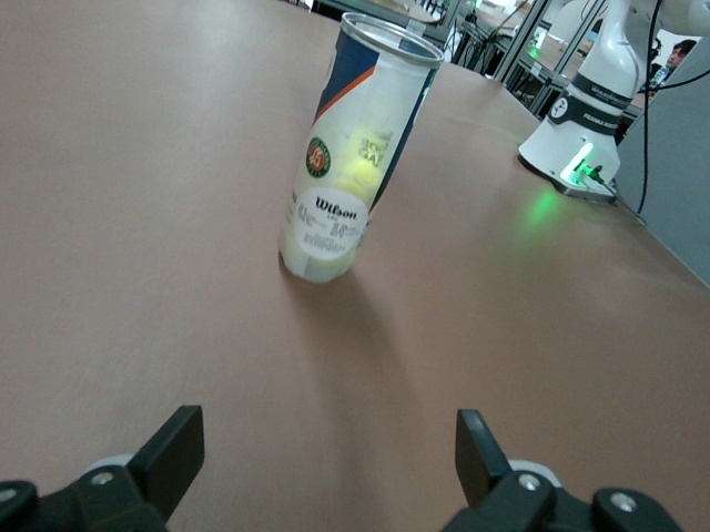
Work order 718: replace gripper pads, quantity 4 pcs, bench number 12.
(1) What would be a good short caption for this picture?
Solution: Wilson tennis ball can on a table
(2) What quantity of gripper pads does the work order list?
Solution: 4 pcs
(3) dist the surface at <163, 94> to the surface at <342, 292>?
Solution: 391 mm.
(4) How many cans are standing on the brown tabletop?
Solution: There is one can on the tabletop.
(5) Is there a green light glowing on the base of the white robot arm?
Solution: Yes, the base of the white arm has a glowing green light.
